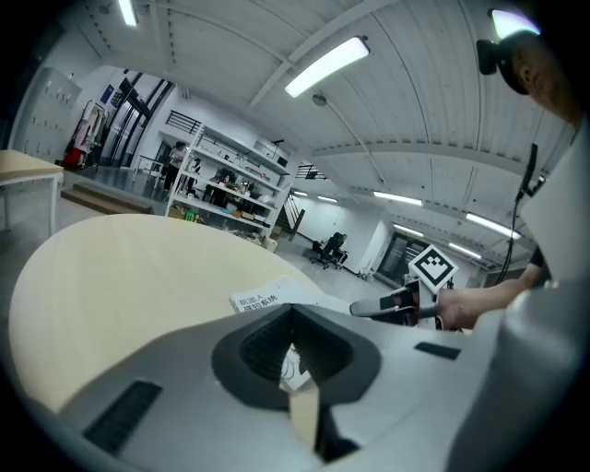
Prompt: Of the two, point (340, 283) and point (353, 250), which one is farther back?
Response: point (353, 250)

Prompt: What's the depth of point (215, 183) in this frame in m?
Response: approx. 2.08 m

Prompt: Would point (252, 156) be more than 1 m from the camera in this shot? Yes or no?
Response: yes

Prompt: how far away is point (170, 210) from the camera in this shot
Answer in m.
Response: approx. 1.78 m

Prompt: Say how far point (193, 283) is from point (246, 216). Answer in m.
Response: approx. 2.46 m

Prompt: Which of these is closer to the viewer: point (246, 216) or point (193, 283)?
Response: point (193, 283)

